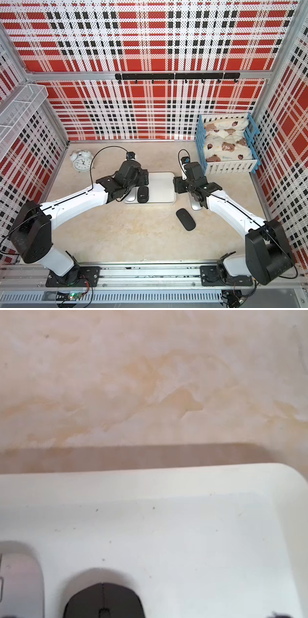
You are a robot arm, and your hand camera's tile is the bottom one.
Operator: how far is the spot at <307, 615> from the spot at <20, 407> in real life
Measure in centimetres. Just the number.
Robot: 29
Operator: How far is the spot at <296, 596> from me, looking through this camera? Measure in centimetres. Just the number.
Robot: 28
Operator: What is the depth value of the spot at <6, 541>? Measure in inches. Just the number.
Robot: 9
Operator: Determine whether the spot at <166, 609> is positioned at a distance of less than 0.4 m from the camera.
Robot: Yep
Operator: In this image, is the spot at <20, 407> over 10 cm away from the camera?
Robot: Yep
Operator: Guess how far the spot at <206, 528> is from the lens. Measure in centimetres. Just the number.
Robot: 28
